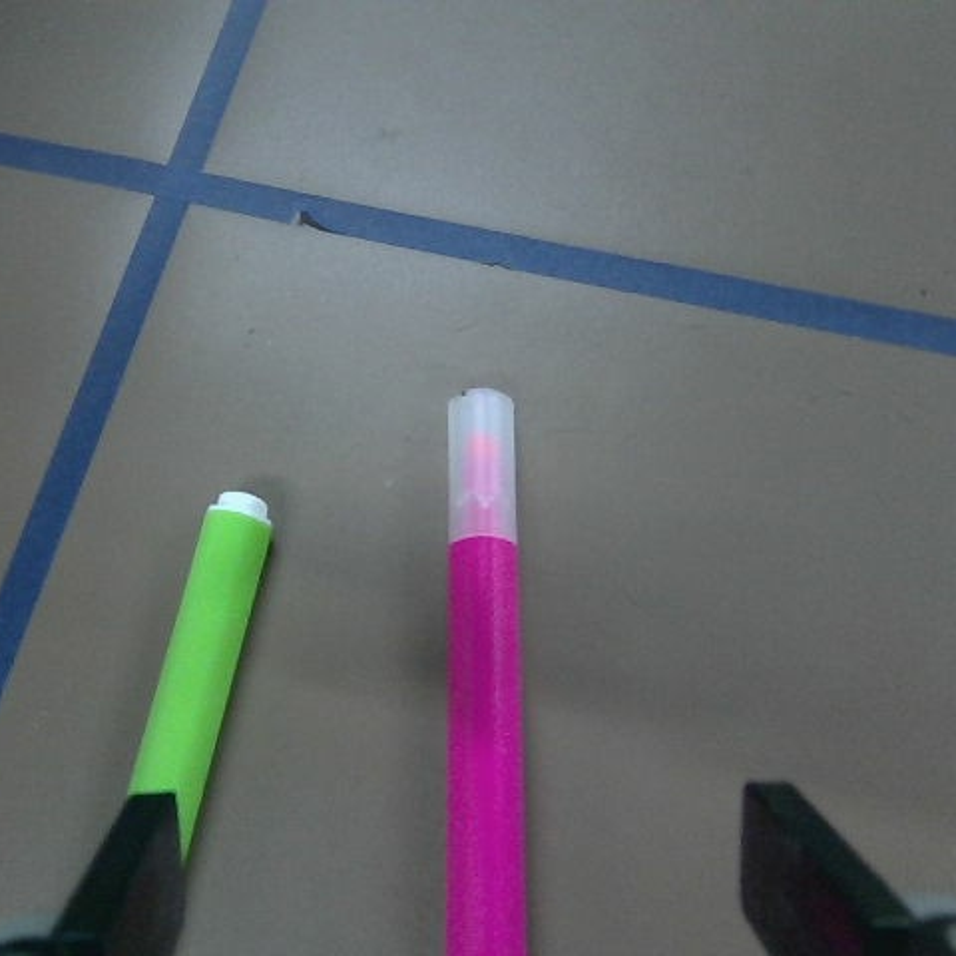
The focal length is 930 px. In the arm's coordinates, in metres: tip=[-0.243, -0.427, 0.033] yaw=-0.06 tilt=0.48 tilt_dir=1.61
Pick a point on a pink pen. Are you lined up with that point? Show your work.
Pink pen: at (486, 917)
Where the gripper would land: (453, 814)
Error right in the picture ≈ 0.005 m
Error up in the picture ≈ -0.019 m
Picture right, in the arm's axes = (cos(yaw), sin(yaw)) = (cos(-0.06), sin(-0.06)) = (0.998, -0.060)
Picture up, in the arm's axes = (-sin(yaw), cos(yaw)) = (0.060, 0.998)
Move = error right · picture right + error up · picture up = 0.005 · (0.998, -0.060) + (-0.019) · (0.060, 0.998) = (0.004, -0.019) m
Target = tip + move = (-0.243, -0.427) + (0.004, -0.019) = (-0.239, -0.446) m
Length of the move = √(0.004² + (-0.019)²) = 0.019 m
Lined up (within 0.02 m)? 0.019 < 0.02, so yes
